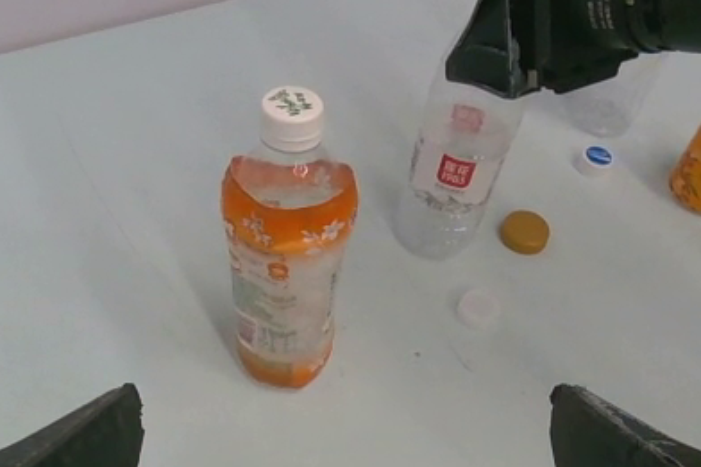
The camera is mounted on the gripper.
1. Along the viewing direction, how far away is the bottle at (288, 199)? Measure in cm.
about 34.5 cm
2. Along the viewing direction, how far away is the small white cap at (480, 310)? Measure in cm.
about 53.5 cm
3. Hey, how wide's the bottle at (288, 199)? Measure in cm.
about 6.3 cm
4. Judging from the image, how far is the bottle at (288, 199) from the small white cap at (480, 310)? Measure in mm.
about 236 mm
